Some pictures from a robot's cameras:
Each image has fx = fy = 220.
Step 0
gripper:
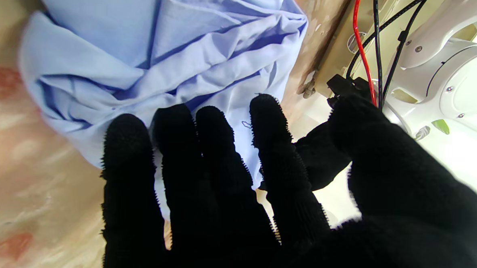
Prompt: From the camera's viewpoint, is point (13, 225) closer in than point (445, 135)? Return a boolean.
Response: true

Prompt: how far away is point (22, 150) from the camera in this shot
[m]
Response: approx. 0.113 m

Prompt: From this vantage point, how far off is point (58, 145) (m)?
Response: approx. 0.126 m

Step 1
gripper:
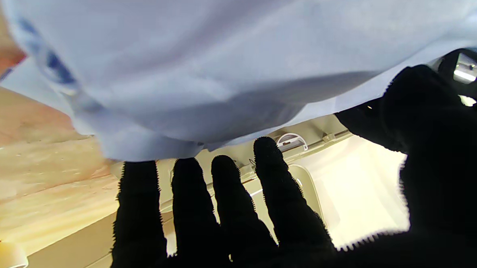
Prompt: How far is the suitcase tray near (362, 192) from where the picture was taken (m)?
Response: approx. 0.622 m

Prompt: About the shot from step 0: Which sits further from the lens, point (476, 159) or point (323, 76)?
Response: point (476, 159)

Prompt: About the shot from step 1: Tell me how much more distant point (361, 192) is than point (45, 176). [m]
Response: approx. 0.406 m

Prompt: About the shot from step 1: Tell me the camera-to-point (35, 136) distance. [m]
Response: approx. 0.147 m

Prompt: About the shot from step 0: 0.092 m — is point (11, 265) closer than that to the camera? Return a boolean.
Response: false

